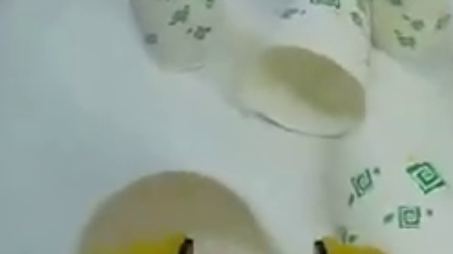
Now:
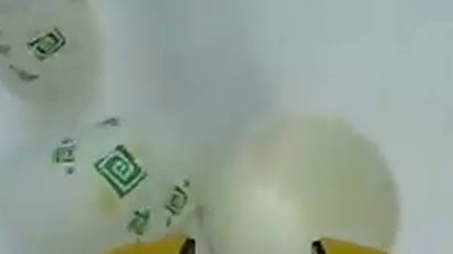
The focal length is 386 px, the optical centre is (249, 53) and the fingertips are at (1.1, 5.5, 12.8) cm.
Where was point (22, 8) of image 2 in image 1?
out of view
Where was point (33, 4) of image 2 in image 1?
out of view
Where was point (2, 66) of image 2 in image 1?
[176, 41]
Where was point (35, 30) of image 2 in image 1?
out of view
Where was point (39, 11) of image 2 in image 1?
out of view
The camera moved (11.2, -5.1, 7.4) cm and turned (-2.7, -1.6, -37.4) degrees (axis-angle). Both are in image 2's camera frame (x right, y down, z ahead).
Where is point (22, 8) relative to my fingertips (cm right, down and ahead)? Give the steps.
In image 1: out of view, so can't triangulate
Estimated depth ≈ 14.8 cm
Right of the camera ≈ -10.0 cm
Down from the camera ≈ -2.0 cm
Offset = (right, down, depth) − fingertips = (-10.0, -2.0, 14.8) − (1.1, 5.5, 12.8) = (-11.1, -7.5, 2.0) cm
Is that point where the fingertips would close? no
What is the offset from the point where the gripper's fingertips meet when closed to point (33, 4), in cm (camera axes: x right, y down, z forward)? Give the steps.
In image 1: out of view, so can't triangulate
Estimated depth ≈ 15.0 cm
Right of the camera ≈ -9.5 cm
Down from the camera ≈ -2.1 cm
Offset = (right, down, depth) − fingertips = (-9.5, -2.1, 15.0) − (1.1, 5.5, 12.8) = (-10.6, -7.6, 2.2) cm
Is that point where the fingertips would close? no
